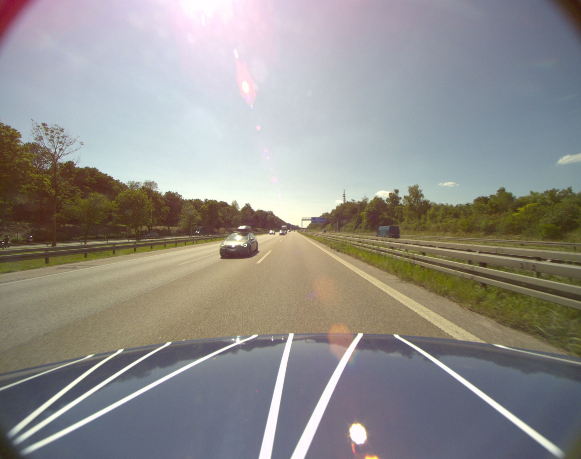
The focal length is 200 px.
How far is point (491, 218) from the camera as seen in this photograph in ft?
112

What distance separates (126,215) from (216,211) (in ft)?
90.7

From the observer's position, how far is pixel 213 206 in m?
56.9

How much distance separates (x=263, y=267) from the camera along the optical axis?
9048 mm

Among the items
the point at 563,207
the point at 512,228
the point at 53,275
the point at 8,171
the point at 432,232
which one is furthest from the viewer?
the point at 432,232

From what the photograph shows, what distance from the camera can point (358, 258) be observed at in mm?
9891

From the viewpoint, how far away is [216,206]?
58567mm

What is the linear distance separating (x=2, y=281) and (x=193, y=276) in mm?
7216

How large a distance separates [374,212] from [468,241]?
142 feet

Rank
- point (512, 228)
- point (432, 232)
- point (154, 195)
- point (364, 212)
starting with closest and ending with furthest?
point (512, 228) → point (432, 232) → point (154, 195) → point (364, 212)

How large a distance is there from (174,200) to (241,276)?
8510cm

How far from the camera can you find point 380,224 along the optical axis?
222 ft

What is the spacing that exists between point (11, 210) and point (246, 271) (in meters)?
24.9

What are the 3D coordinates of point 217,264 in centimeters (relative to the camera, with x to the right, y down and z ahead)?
(-376, 164, 1034)

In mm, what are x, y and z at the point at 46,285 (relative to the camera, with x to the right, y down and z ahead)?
(-8291, 1801, 6900)

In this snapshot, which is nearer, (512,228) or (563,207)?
(563,207)

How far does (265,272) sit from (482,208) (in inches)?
2702

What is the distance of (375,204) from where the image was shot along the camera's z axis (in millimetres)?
70268

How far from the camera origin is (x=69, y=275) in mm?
8481

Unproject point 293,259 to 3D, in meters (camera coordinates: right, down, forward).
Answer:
(0.11, 1.48, 10.94)

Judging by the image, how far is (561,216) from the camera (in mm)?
24580

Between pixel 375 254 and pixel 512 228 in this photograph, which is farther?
pixel 512 228

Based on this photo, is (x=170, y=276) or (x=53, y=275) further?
(x=53, y=275)
